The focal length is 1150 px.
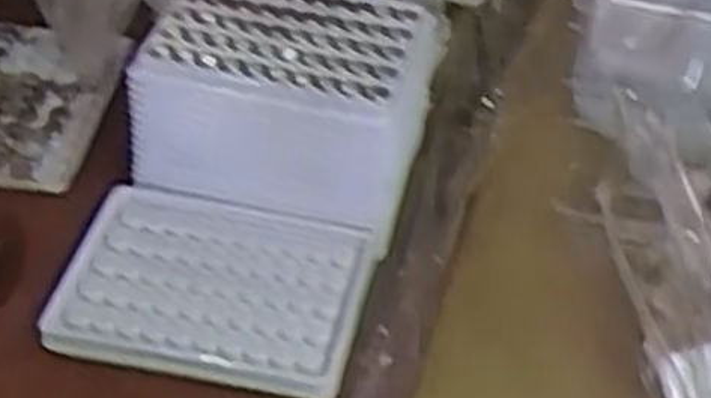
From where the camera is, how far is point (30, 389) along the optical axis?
51.2 centimetres

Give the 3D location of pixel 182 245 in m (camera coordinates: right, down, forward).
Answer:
(-0.081, 0.022, 0.548)

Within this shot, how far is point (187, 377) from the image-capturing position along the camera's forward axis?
0.506 meters

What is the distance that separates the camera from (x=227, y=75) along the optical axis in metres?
0.539

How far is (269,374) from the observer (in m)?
0.495

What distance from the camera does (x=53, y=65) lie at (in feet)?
2.181

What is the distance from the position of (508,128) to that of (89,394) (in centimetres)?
24.3

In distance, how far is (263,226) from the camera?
1.787ft

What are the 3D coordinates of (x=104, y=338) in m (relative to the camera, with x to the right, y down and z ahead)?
(-0.109, 0.061, 0.511)

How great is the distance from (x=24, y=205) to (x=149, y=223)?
74 millimetres

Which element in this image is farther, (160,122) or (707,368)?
(160,122)

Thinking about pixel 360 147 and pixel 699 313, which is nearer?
pixel 699 313

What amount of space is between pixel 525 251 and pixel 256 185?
0.426 feet

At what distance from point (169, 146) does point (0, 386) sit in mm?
130

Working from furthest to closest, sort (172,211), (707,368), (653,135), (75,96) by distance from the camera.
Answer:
(75,96) > (172,211) > (653,135) > (707,368)

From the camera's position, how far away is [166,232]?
1.816ft

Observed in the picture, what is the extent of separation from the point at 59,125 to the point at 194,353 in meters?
0.183

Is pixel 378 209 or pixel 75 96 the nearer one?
pixel 378 209

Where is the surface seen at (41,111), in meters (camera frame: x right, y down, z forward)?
(-0.168, -0.047, 0.629)

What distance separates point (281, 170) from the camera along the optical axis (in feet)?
1.736

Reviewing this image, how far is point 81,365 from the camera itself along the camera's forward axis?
20.28 inches

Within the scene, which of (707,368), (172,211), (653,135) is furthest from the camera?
(172,211)

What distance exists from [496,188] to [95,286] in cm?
19.5
